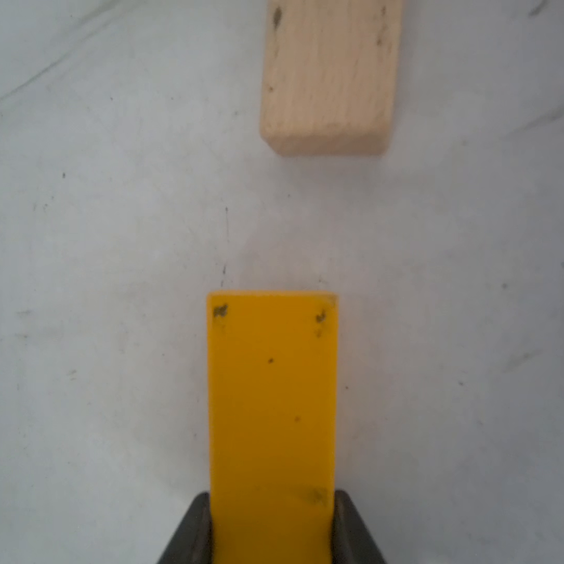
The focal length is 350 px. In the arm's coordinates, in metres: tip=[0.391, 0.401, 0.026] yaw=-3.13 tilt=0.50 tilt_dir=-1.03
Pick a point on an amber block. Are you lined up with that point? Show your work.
Amber block: pixel (273, 398)
Spot straight below the gripper: (274, 511)
Gap right in the image ~ 0.003 m
Gap up in the image ~ 0.033 m
Image right, in the arm's axes = (cos(yaw), sin(yaw)) = (cos(-3.13), sin(-3.13)) = (-1.000, -0.012)
Image up, in the arm's axes = (-sin(yaw), cos(yaw)) = (0.012, -1.000)
Move = gap right * image right + gap up * image up = 0.003 * (-1.000, -0.012) + 0.033 * (0.012, -1.000) = (-0.003, -0.033) m
Goal = tip + move = (0.391, 0.401) + (-0.003, -0.033) = (0.388, 0.368) m
Length of the move = sqrt((-0.003)**2 + (-0.033)**2) = 0.033 m
Lined up (within 0.02 m)? 0.033 >= 0.02, so no
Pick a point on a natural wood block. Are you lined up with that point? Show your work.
Natural wood block: pixel (328, 76)
Spot straight below the gripper: (274, 511)
Gap right in the image ~ 0.015 m
Gap up in the image ~ 0.097 m
Image right, in the arm's axes = (cos(yaw), sin(yaw)) = (cos(-3.13), sin(-3.13)) = (-1.000, -0.012)
Image up, in the arm's axes = (-sin(yaw), cos(yaw)) = (0.012, -1.000)
Move = gap right * image right + gap up * image up = 0.015 * (-1.000, -0.012) + 0.097 * (0.012, -1.000) = (-0.014, -0.097) m
Goal = tip + move = (0.391, 0.401) + (-0.014, -0.097) = (0.377, 0.304) m
Length of the move = sqrt((-0.014)**2 + (-0.097)**2) = 0.098 m
Lined up (within 0.02 m)? 0.098 >= 0.02, so no
